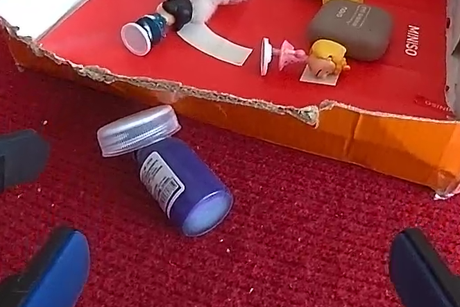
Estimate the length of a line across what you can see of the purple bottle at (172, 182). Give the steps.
Real size ≈ 6.2 cm
Opposite edges: (127, 117), (207, 232)
Size in the image = √((207 - 127)² + (232 - 117)²) = 140 px
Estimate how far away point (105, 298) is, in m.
0.165
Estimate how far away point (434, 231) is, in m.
0.180
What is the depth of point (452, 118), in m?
0.208
